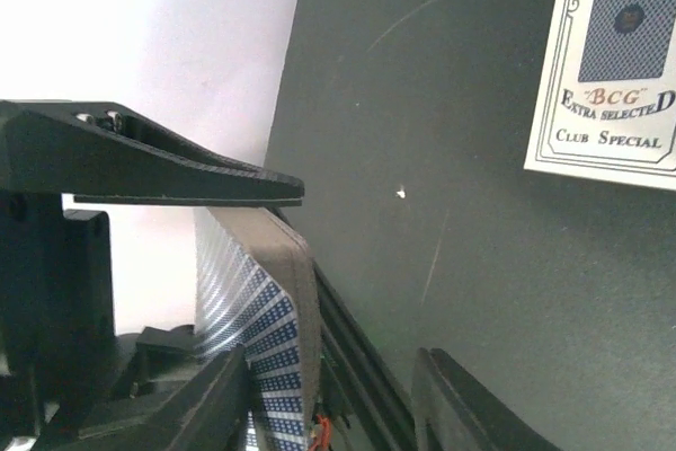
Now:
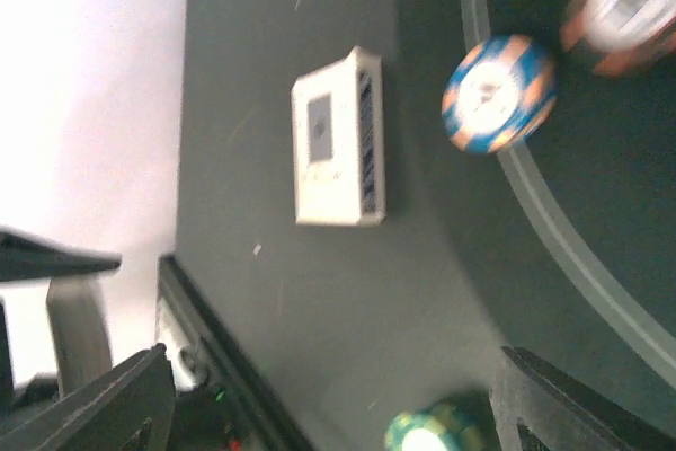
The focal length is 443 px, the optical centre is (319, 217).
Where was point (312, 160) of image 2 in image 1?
[596, 73]
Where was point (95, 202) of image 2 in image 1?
[179, 104]
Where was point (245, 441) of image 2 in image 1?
[339, 421]
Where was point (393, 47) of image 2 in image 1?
out of view
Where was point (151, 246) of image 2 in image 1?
hidden
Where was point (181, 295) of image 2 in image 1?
hidden
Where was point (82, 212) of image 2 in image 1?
[164, 113]
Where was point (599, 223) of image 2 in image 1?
out of view
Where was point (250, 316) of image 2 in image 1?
[370, 278]
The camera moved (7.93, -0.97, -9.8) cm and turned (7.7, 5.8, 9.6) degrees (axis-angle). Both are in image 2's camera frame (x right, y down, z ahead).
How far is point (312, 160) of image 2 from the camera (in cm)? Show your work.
In image 1: (596, 73)
Lens distortion: small
Corrected for the turn = (596, 73) rotated by (-7.7, -5.8, -9.6) degrees = (508, 106)
Disparity in x = 508 - 312 = 196 px
Pixels from centre = 508 - 319 = 189 px
Depth = (focal length · move right - pixels from centre · move ahead) / disparity = (443 · 7.93 - 189 · (-9.8)) / 196 = (3512.99 - (-1852.2)) / 196 = 5365.19 / 196 = 27.4 cm
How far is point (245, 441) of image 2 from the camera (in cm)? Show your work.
In image 1: (339, 421)
Lens distortion: small
Corrected for the turn = (339, 421) rotated by (-7.7, -5.8, -9.6) degrees = (335, 494)
Disparity in x = 335 - 245 = 90 px
Pixels from centre = 335 - 319 = 16 px
Depth = (focal length · move right - pixels from centre · move ahead) / disparity = (443 · 7.93 - 16 · (-9.8)) / 90 = (3512.99 - (-156.8)) / 90 = 3669.79 / 90 = 40.8 cm
